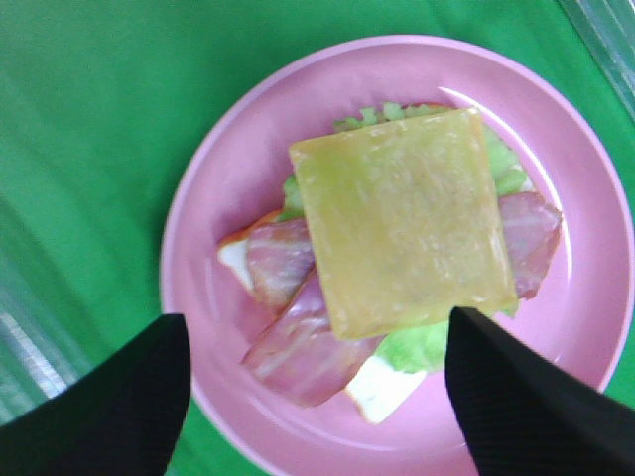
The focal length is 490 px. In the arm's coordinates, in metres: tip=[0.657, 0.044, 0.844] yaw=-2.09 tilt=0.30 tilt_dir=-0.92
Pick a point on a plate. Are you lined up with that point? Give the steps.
Plate: at (576, 321)
Going straight down, the gripper lands at: (286, 274)
Error right in the picture ≈ 0.143 m
Error up in the picture ≈ -0.027 m
Picture right, in the arm's axes = (cos(yaw), sin(yaw)) = (cos(-2.09), sin(-2.09)) = (-0.496, -0.868)
Picture up, in the arm's axes = (-sin(yaw), cos(yaw)) = (0.868, -0.496)
Move = error right × picture right + error up × picture up = 0.143 × (-0.496, -0.868) + (-0.027) × (0.868, -0.496) = (-0.094, -0.111) m
Target = tip + move = (0.657, 0.044) + (-0.094, -0.111) = (0.563, -0.067) m
Length of the move = √((-0.094)² + (-0.111)²) = 0.145 m
Lined up (within 0.02 m)? 0.145 ≥ 0.02, so no
